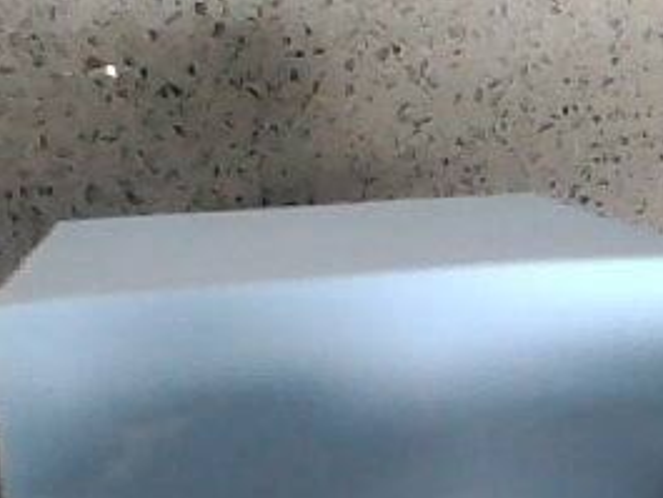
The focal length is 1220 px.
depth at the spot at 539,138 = 25.0 cm
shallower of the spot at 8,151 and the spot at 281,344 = The spot at 281,344
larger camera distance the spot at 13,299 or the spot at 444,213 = The spot at 444,213
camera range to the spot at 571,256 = 10.3 cm
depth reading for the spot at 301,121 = 23.5 cm
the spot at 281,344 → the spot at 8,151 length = 13.5 cm
